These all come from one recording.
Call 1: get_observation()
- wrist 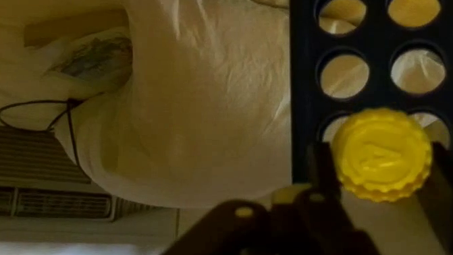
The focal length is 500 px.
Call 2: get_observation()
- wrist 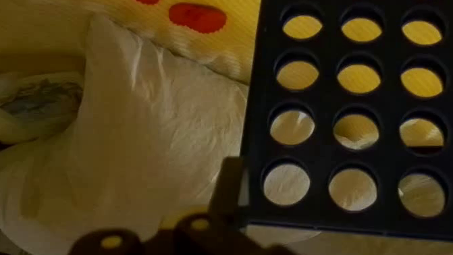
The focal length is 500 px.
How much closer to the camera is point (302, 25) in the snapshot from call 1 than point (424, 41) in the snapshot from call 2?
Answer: 3.7 centimetres
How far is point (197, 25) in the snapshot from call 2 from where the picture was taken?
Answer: 49.7 centimetres
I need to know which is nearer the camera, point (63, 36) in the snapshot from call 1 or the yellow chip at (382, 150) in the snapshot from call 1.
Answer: the yellow chip at (382, 150) in the snapshot from call 1
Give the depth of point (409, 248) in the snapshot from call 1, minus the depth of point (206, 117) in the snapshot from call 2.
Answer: 104.9 centimetres
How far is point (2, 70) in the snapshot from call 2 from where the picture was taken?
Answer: 60.6 centimetres
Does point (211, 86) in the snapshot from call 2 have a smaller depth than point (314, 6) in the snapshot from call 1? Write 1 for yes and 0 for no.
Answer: 0
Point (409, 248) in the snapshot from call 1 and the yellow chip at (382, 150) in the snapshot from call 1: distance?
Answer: 159.5 centimetres
